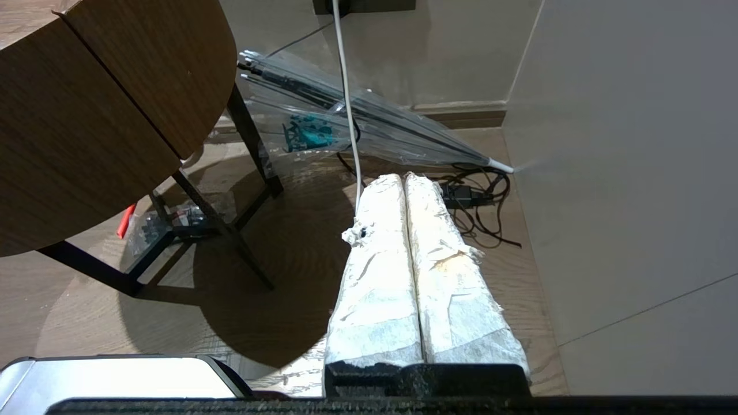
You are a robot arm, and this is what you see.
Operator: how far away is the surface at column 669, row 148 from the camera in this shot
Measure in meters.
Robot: 0.369 meters
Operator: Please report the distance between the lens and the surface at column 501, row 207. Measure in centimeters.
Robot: 78.4 centimeters
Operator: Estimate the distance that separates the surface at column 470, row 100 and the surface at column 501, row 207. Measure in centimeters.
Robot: 25.9 centimeters
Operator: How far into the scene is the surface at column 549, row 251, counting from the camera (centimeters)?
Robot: 65.7 centimeters
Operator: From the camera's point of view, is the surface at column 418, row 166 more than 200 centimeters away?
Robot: no
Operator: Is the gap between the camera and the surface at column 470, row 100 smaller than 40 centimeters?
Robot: no
